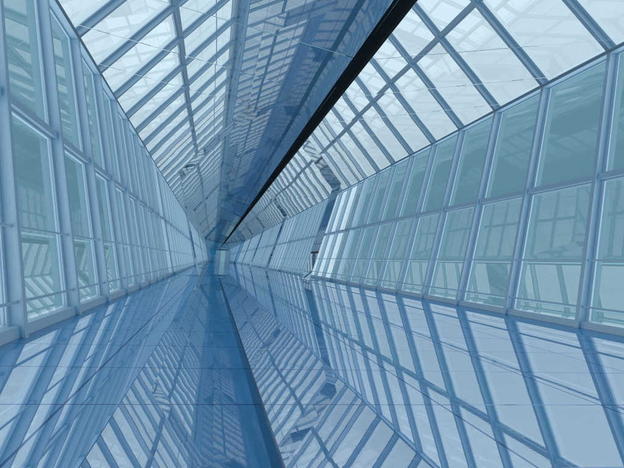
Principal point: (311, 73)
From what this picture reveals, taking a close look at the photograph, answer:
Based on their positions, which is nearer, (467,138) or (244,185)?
(244,185)

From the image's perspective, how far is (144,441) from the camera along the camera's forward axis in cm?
214

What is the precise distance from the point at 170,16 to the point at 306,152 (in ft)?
25.0

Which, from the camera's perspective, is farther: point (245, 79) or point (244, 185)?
point (244, 185)

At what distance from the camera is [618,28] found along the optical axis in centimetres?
795

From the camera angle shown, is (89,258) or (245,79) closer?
(245,79)

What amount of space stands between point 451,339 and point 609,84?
5.61m

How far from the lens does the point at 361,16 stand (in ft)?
20.9

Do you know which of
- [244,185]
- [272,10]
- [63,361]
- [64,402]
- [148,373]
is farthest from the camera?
[244,185]

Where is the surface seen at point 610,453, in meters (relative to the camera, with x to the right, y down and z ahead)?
(1.30, 1.66, 2.25)

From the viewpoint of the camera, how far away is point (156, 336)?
4935 millimetres

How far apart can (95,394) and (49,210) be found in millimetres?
20494

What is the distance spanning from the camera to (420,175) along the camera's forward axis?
119 ft

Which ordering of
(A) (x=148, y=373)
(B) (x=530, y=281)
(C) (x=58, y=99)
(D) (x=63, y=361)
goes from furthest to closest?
(B) (x=530, y=281)
(C) (x=58, y=99)
(D) (x=63, y=361)
(A) (x=148, y=373)

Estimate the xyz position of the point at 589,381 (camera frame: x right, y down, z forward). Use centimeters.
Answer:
(201, 223, 373)

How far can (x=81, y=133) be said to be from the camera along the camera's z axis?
899cm

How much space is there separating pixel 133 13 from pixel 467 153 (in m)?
33.6

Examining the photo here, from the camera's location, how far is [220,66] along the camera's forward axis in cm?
923

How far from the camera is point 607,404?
310 centimetres

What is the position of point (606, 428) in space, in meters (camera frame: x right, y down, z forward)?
(1.50, 1.80, 2.62)

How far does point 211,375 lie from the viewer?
342 cm

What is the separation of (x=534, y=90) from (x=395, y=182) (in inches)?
1064

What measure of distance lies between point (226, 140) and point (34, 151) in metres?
14.7
